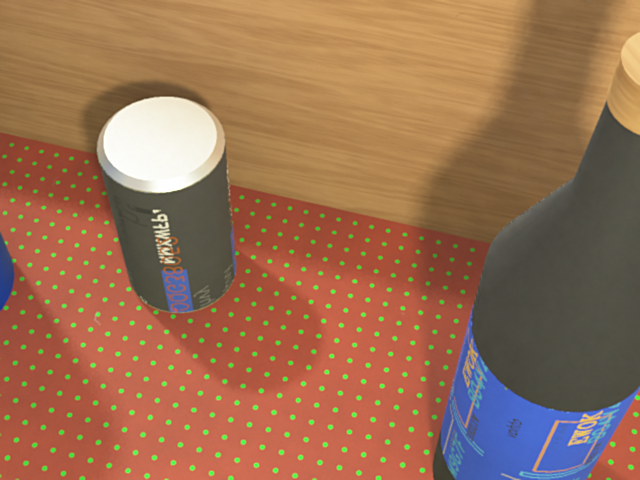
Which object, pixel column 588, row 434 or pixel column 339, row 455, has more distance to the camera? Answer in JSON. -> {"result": "pixel column 339, row 455"}
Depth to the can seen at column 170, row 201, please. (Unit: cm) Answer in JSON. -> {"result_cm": 49.8}
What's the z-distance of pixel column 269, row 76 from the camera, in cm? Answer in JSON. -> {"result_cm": 55.7}
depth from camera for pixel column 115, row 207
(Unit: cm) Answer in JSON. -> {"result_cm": 52.0}
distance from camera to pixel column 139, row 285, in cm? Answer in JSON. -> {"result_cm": 57.3}
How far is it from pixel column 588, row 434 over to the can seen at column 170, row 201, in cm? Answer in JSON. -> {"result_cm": 23.1}
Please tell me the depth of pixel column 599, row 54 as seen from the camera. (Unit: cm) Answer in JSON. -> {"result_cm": 48.2}
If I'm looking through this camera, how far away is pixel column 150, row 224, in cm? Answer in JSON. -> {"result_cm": 51.3}
